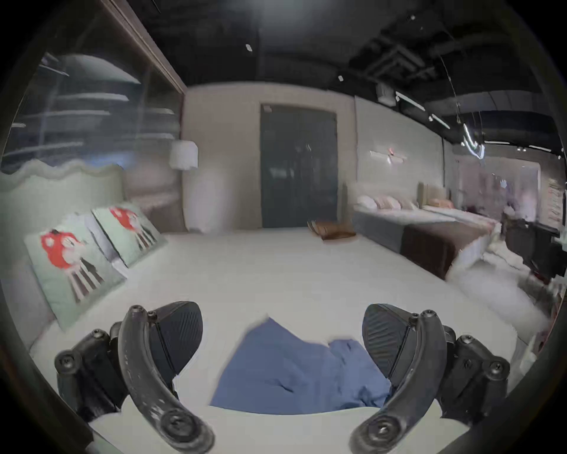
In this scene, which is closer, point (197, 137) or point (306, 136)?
point (197, 137)

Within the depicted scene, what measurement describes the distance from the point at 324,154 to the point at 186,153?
2.277m

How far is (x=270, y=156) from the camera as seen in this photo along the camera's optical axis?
2.679m

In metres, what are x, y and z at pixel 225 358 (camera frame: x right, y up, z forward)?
(-0.130, -0.295, 0.284)

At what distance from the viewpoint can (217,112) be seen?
230.1cm

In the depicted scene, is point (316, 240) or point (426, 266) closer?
point (316, 240)

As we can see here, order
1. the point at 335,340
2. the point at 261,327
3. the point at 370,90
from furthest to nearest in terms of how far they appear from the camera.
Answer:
the point at 370,90, the point at 261,327, the point at 335,340

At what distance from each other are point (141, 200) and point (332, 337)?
2065 mm

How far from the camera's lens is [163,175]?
6.123 feet

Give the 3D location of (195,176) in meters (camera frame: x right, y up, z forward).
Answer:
(-1.479, 0.839, 2.501)

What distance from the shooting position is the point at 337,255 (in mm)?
850

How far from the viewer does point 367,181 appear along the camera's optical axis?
10.133 feet

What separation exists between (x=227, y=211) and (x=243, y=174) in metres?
0.679

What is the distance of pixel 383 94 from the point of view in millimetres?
2490

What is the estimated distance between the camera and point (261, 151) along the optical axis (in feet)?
8.621

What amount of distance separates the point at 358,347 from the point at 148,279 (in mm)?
805

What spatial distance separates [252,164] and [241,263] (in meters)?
2.267

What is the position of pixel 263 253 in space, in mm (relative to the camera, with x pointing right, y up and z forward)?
(-111, -141, 886)

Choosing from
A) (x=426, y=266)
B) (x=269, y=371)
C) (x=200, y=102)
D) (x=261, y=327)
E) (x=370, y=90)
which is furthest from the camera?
(x=370, y=90)

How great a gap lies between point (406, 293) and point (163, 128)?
2962 millimetres

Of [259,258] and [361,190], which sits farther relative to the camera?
[361,190]

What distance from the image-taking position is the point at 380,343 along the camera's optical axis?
0.073 meters

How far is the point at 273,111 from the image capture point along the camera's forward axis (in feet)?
8.118
